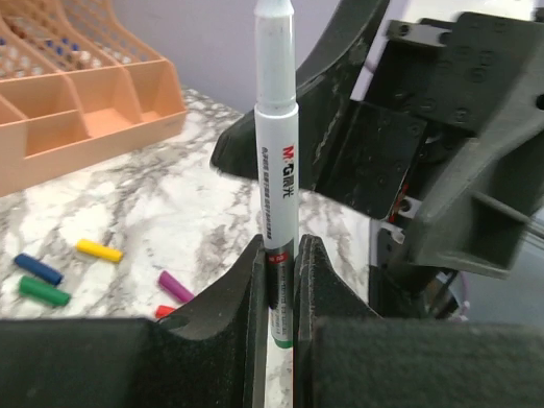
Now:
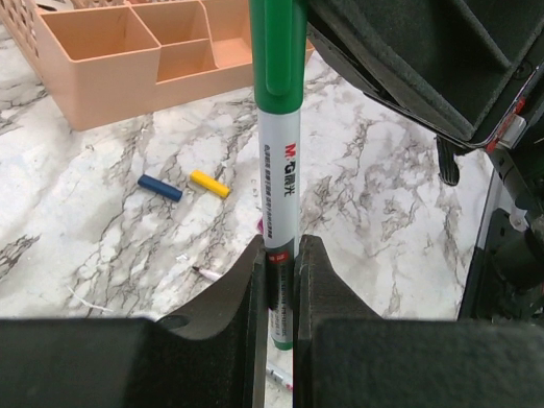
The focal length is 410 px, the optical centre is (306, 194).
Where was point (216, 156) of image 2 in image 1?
[102, 223]
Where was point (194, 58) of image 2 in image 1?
[64, 131]
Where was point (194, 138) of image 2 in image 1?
[75, 209]
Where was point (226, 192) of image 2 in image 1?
[119, 256]
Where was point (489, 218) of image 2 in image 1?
[376, 238]
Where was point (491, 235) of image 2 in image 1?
[380, 252]
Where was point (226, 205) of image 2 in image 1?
[121, 269]
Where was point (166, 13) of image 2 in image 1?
[28, 87]
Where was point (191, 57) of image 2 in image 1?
[61, 130]
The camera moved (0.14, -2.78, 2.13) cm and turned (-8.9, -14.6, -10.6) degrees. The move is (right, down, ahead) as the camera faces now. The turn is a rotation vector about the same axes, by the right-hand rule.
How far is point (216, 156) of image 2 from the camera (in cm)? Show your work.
Match in image 1: (102, 223)
Lens distortion: small
With the camera's turn undone = (102, 223) rotated by (8.9, 14.6, 10.6) degrees = (223, 134)
Shift in y = 134 − 156 = -22 px
Pixels from centre = 134 − 194 = -60 px
Depth = (focal length × move down − pixels from centre × move ahead) / shift = (410 × (-2.78) − (-60) × 2.13) / (-22) = (-1139.8 − (-127.8)) / (-22) = -1012 / (-22) = 46.0 cm
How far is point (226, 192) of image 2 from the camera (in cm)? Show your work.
Match in image 1: (119, 256)
Lens distortion: small
With the camera's turn undone = (119, 256) rotated by (8.9, 14.6, 10.6) degrees = (233, 166)
Shift in y = 166 − 192 = -26 px
Pixels from centre = 166 − 194 = -28 px
Depth = (focal length × move down − pixels from centre × move ahead) / shift = (410 × (-2.78) − (-28) × 2.13) / (-26) = (-1139.8 − (-59.64)) / (-26) = -1080.16 / (-26) = 41.5 cm
